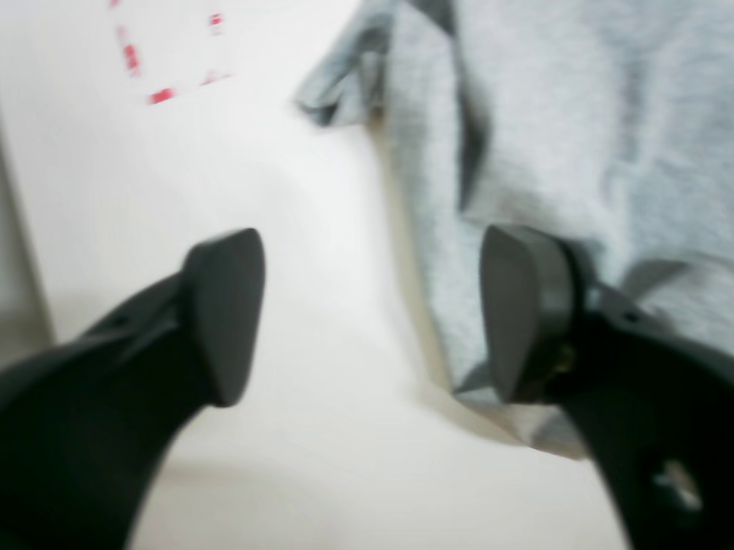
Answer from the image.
Q: Which has more distance from the camera: the surface at (684, 207) or the surface at (535, 241)?
A: the surface at (684, 207)
Q: 13 cm: is the surface at (338, 434) farther than that from the camera? Reply YES or NO.
A: YES
Q: Measure the surface at (233, 481) to the surface at (338, 434), straight line. (Unit: cm)
A: 9.9 cm
